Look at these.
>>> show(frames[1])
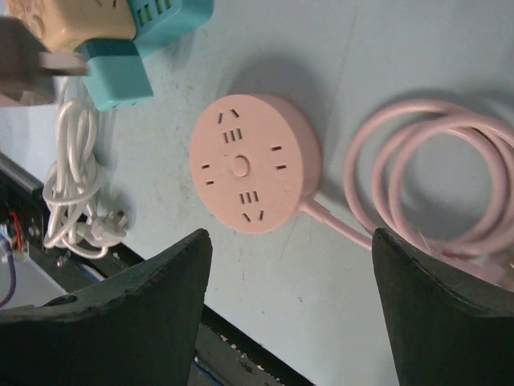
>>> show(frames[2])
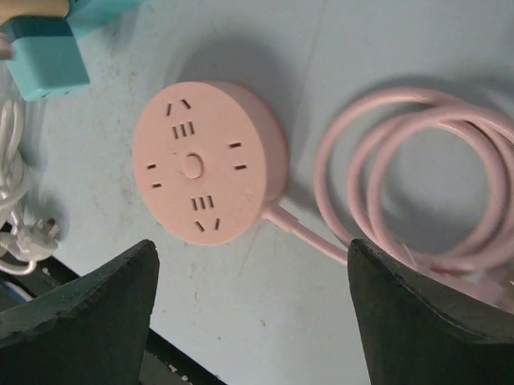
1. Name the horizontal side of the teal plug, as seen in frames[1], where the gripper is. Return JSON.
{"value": "right"}
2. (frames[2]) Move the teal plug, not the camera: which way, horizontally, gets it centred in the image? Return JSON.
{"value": "right"}
